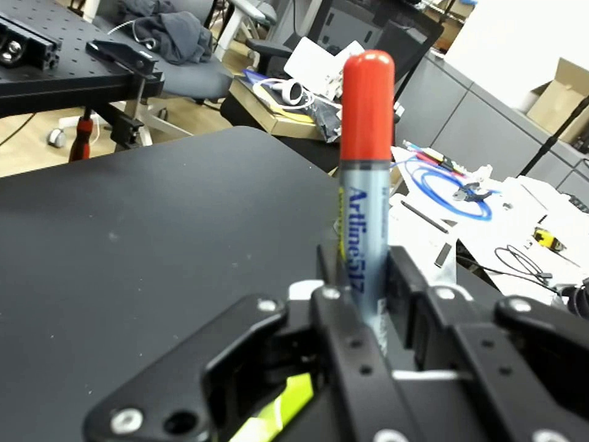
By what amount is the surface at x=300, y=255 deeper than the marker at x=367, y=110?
40.2cm.
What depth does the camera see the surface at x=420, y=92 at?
306.0cm.
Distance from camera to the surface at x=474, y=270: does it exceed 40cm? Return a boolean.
True
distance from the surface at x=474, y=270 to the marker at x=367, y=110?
79.0cm.
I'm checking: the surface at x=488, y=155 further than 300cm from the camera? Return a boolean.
False
